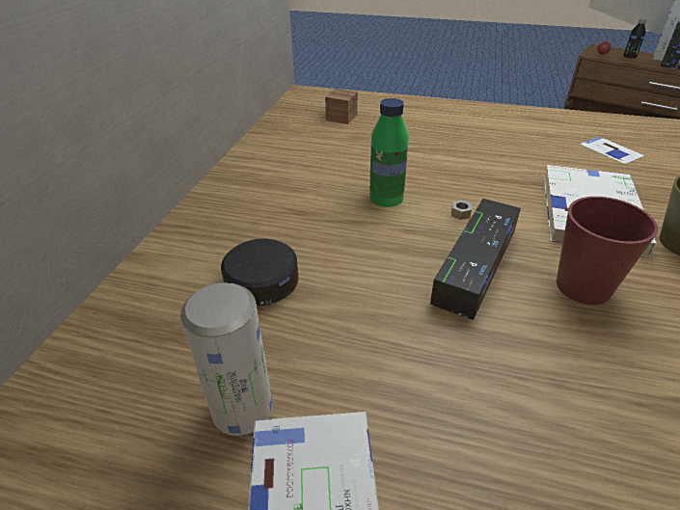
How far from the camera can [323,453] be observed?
0.811 feet

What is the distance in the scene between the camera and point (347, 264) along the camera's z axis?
0.583m

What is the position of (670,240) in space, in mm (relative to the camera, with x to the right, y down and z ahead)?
(413, -18, 589)

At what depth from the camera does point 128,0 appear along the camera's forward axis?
53.2 cm

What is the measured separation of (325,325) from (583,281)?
0.279 m

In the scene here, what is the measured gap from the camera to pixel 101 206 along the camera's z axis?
0.543 meters

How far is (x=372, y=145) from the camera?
0.636 meters

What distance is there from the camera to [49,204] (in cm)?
47.3

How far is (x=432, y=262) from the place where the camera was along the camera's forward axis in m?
0.584

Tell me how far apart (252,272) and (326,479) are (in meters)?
0.311

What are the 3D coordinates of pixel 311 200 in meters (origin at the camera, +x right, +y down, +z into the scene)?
(-0.042, -0.080, 0.697)

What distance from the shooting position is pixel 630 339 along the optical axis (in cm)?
48.6

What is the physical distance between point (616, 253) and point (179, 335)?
1.467 ft

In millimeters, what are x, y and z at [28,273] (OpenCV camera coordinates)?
(-298, 17, 462)

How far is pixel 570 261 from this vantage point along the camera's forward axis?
507 millimetres

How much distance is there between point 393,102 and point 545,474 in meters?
0.446

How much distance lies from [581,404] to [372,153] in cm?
38.7

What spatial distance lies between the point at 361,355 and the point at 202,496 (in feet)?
0.609
